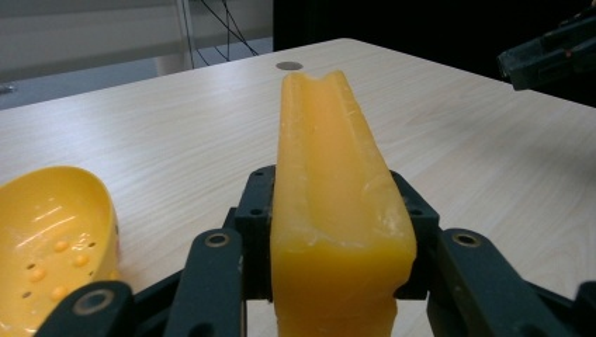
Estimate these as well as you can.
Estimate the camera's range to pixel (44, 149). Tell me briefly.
From where the picture was taken, pixel (44, 149) is about 31.5 centimeters away.

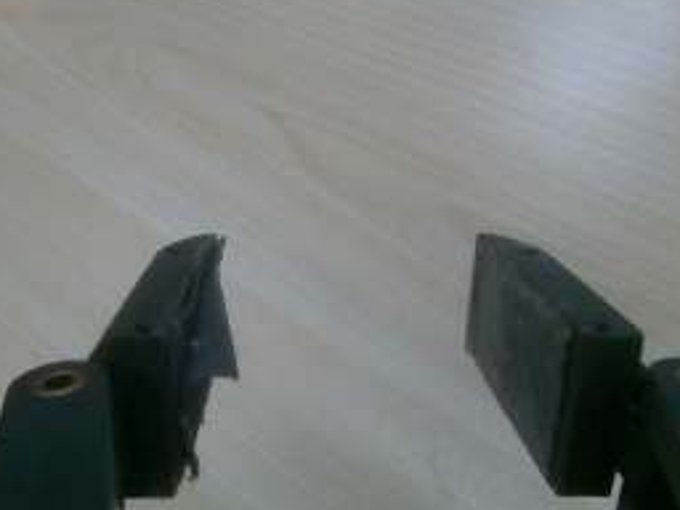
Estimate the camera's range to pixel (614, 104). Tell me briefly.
From where the picture was taken, pixel (614, 104) is about 23.6 centimeters away.

